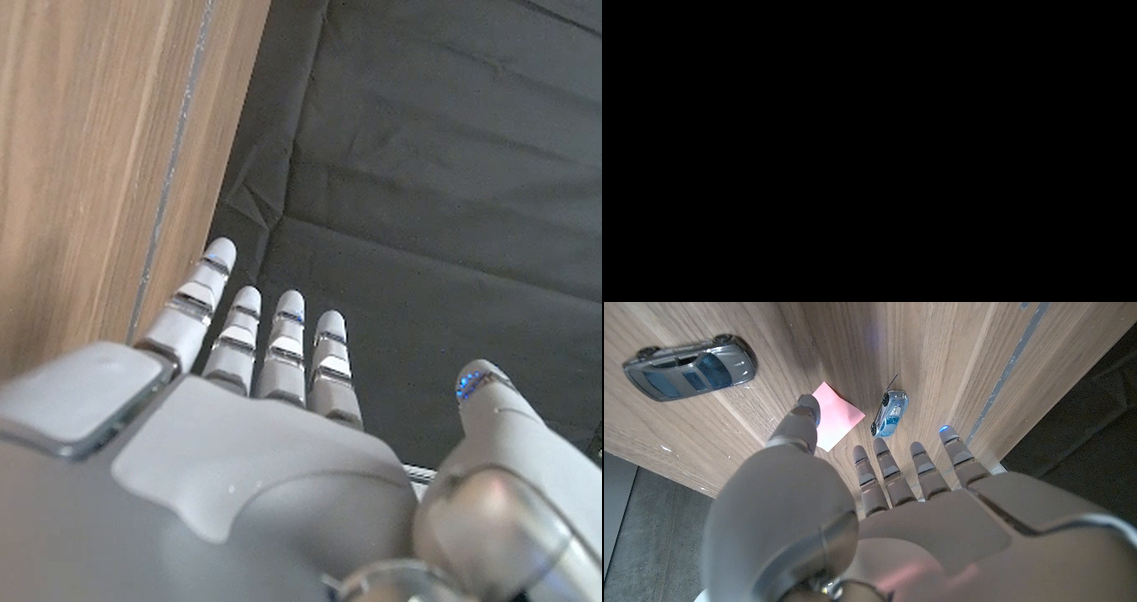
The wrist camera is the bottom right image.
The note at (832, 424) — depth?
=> about 0.240 m
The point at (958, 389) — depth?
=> about 0.278 m
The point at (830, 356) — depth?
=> about 0.174 m
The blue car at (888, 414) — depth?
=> about 0.240 m
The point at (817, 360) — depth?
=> about 0.172 m
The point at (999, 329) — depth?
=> about 0.221 m
